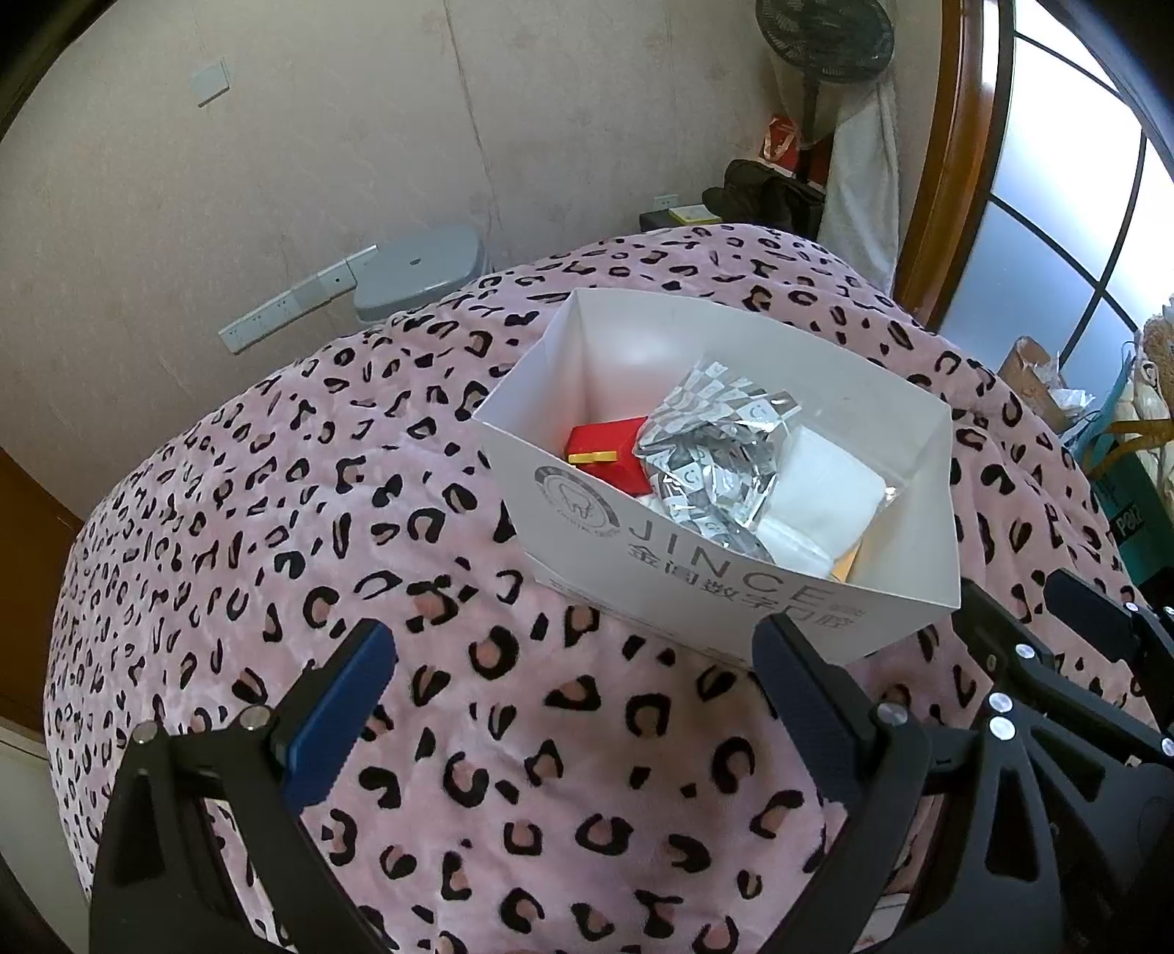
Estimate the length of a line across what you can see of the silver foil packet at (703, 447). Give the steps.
Physical span ~ 6.4 cm
Opposite edges: (645, 421), (774, 478)
Apparent span = sqrt((774 - 645)**2 + (478 - 421)**2) = 141 px
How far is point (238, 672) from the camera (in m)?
0.28
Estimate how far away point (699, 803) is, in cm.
21.6
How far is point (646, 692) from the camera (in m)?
0.26
